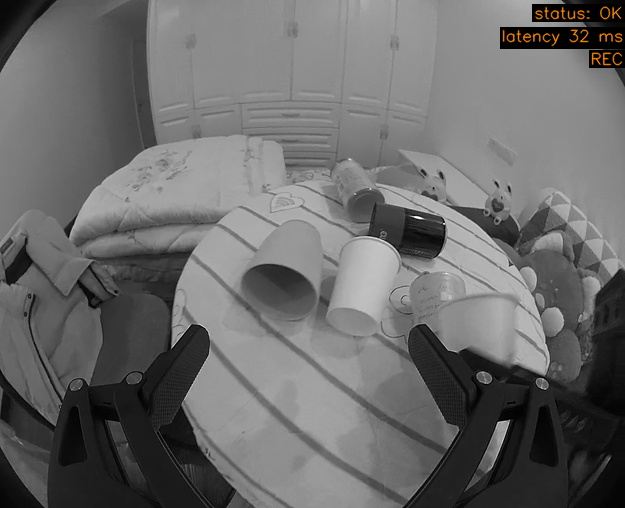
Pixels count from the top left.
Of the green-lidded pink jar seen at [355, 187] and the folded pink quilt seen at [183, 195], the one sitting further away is the folded pink quilt.
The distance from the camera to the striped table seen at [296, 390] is 19 cm.
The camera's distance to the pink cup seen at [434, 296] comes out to 21 cm.
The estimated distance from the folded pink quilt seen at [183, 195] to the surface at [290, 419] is 80 cm.
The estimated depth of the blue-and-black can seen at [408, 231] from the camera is 30 cm.
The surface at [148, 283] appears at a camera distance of 86 cm.
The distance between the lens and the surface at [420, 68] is 136 cm.
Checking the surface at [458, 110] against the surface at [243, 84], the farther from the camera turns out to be the surface at [243, 84].
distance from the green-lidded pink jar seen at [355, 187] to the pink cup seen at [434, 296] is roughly 21 cm
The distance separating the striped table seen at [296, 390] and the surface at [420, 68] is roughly 226 cm.
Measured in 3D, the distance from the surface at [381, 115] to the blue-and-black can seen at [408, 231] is 185 cm.
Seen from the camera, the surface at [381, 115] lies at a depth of 168 cm.
